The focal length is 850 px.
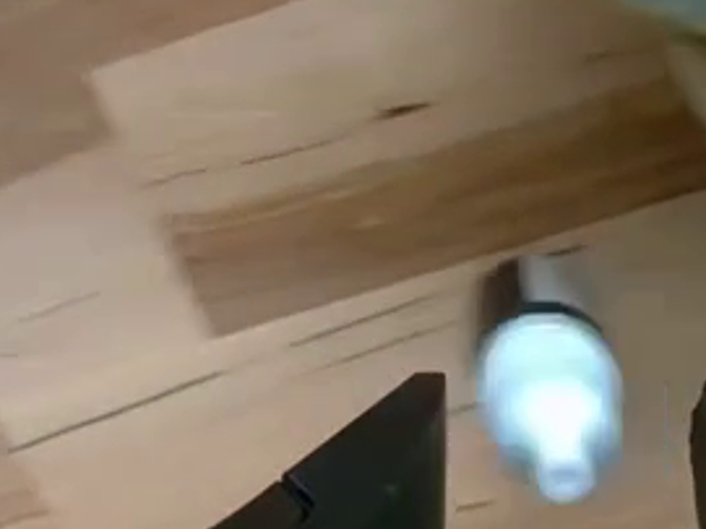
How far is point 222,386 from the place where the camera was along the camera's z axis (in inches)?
5.53

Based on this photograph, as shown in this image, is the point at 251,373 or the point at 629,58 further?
the point at 251,373

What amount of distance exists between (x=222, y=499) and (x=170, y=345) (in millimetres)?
29

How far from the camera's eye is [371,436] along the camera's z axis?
0.09 m

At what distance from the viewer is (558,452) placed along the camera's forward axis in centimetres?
9.7

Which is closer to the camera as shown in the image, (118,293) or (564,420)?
(564,420)

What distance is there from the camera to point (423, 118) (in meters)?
0.12

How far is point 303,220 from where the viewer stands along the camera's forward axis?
130mm

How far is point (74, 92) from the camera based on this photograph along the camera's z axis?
12.8 centimetres

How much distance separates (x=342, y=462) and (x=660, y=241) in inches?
2.69

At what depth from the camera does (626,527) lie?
0.463 feet

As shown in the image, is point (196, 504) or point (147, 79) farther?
point (196, 504)

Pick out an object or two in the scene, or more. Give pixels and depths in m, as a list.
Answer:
- small white-capped bottle (545,376): 0.102 m

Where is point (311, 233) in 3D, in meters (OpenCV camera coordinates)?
(-0.006, -0.005, 0.130)

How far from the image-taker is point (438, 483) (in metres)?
0.10

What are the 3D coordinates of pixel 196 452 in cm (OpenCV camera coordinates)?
(-2.5, 3.1, 14.5)

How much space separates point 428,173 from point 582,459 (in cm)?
4.9

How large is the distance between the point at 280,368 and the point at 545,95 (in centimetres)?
6.0
